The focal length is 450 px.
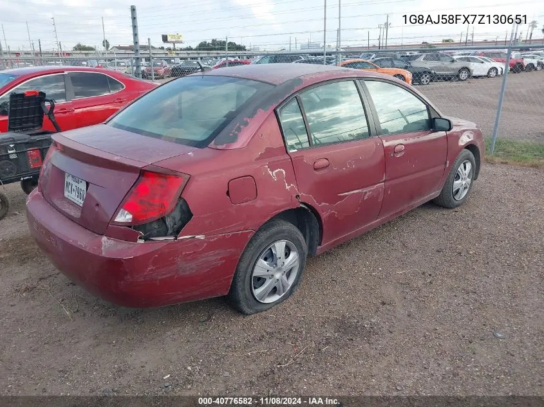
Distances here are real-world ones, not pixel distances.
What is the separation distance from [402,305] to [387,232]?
134 cm

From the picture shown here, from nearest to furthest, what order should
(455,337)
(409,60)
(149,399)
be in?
1. (149,399)
2. (455,337)
3. (409,60)

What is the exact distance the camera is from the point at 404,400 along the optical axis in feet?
7.66

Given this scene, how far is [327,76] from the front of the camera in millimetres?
3426

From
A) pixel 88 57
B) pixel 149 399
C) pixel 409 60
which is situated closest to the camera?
pixel 149 399

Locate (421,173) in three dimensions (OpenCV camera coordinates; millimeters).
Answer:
(1399, -283, 4168)

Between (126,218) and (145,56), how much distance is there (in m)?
9.03

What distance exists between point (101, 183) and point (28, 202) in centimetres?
96

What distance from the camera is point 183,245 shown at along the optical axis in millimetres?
2475

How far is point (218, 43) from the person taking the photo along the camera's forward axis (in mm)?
38062

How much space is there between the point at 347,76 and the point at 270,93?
2.85ft

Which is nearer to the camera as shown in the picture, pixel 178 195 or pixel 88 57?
pixel 178 195

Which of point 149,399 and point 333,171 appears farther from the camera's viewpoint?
point 333,171

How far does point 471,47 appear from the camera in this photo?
21.4ft

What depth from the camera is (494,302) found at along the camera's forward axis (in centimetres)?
321

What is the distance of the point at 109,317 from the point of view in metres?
3.06

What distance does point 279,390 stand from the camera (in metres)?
2.41

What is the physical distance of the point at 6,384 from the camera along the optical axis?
2.44m

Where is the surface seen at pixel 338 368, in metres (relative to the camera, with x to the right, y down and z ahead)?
(0.39, 0.95, 2.56)

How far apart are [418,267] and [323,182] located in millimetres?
1249

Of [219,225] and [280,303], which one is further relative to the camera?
[280,303]

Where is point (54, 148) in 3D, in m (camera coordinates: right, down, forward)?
(-1.52, -0.38, 3.11)

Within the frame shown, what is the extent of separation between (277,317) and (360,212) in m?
1.11
